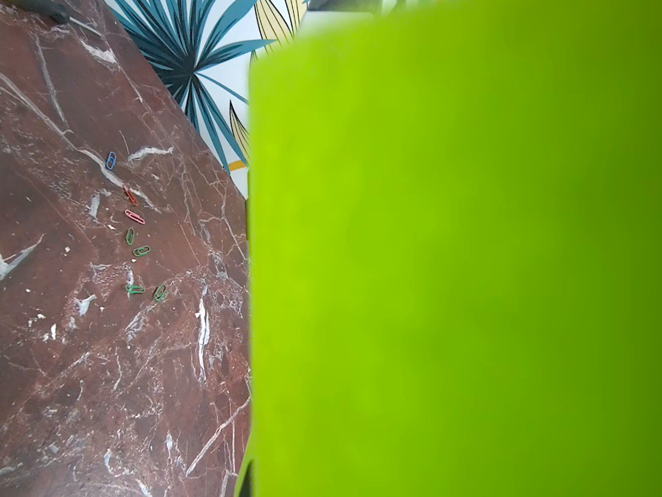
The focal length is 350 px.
Input: Report the depth value at the spot at (229, 182).
Output: ~684 millimeters.
Input: Work out how far the spot at (56, 361) is from the camera's viewpoint.
Output: ~232 millimeters.
Input: Looking at this photo, what's the depth of the spot at (45, 275)?
Output: ~254 millimeters.
Input: Depth reading at the spot at (145, 266)?
Output: ~368 millimeters.
